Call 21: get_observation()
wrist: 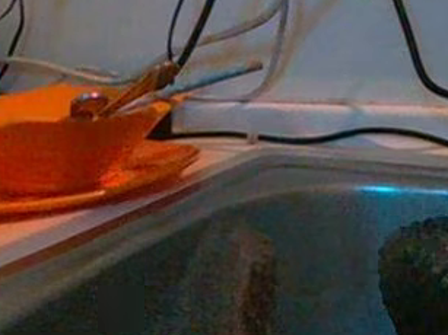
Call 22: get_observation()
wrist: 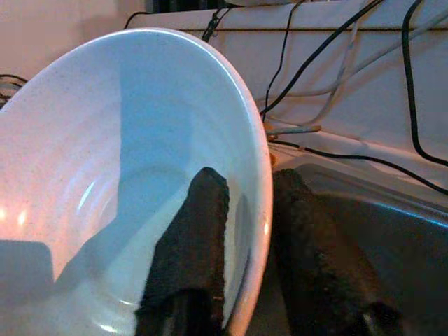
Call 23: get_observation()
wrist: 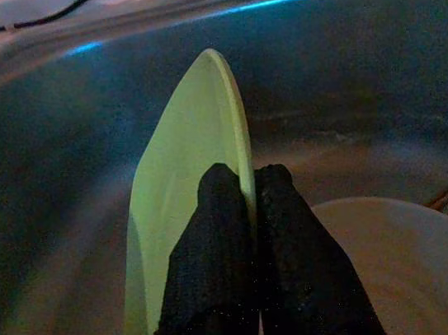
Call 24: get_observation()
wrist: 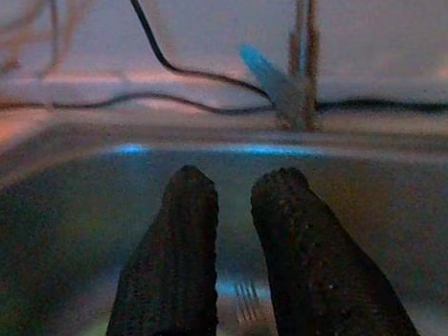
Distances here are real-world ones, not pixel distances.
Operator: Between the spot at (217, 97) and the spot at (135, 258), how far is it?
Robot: 364 millimetres
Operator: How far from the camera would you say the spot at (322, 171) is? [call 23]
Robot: 360 millimetres
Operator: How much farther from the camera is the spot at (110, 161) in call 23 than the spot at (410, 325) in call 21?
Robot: 293 millimetres
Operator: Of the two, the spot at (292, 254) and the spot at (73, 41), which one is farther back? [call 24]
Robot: The spot at (73, 41)
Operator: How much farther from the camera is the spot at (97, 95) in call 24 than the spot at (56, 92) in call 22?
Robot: 315 millimetres
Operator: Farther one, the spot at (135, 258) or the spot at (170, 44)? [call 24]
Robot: The spot at (170, 44)
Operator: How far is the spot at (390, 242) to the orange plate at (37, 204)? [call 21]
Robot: 339 millimetres
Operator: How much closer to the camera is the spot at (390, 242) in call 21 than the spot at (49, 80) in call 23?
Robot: 220 millimetres
